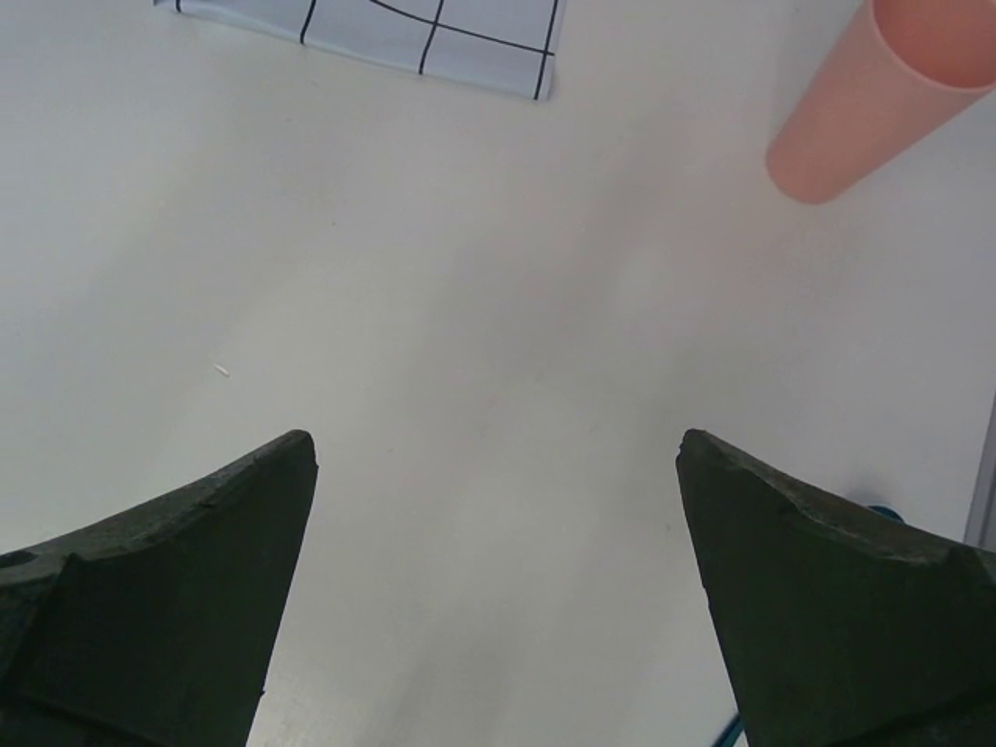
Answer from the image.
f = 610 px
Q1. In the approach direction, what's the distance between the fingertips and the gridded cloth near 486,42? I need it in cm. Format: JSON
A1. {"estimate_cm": 38.4}

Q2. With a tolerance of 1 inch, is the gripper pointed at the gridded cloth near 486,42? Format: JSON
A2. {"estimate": false}

